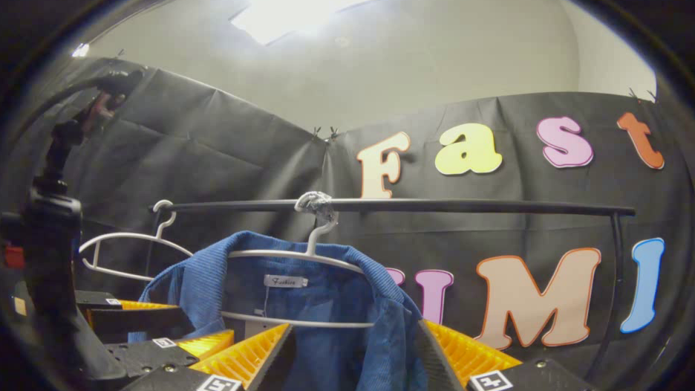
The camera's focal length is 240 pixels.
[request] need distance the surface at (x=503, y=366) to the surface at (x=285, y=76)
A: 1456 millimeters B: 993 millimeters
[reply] A
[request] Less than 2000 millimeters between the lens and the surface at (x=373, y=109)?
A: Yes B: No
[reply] A
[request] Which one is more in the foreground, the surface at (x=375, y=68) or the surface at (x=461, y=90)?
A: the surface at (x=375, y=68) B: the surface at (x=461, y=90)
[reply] B
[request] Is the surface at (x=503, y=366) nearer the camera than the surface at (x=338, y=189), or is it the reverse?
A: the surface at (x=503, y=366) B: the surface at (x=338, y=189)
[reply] A
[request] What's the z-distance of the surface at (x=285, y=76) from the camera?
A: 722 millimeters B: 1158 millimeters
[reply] B
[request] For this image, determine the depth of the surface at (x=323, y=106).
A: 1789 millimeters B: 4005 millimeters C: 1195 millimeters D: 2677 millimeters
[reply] C
